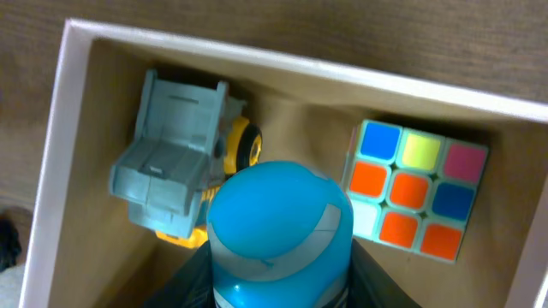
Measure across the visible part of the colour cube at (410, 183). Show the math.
Physical size ≈ 5.7 cm
Edge pixels: (394, 247), (423, 132)
Size in pixels = √((423 − 394)² + (247 − 132)²) = 119 px
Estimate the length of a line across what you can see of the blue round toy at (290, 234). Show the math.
Physical size ≈ 4.1 cm
Edge pixels: (208, 234), (351, 234)
Size in pixels = 351 − 208 = 143 px
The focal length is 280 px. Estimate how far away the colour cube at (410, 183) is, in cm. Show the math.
Distance from the camera = focal length × physical size / size in pixels = 280 × 5.7 / 119 = 13.4 cm
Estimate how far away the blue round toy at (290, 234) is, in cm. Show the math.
Distance from the camera = focal length × physical size / size in pixels = 280 × 4.1 / 143 = 8.0 cm
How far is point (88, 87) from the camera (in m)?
0.13
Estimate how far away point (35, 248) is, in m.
0.12
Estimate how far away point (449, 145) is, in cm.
12.8
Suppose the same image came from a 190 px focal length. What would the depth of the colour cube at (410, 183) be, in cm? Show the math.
Distance from the camera = focal length × physical size / size in pixels = 190 × 5.7 / 119 = 9.1 cm
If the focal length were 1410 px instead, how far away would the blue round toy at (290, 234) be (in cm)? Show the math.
Distance from the camera = focal length × physical size / size in pixels = 1410 × 4.1 / 143 = 40.4 cm
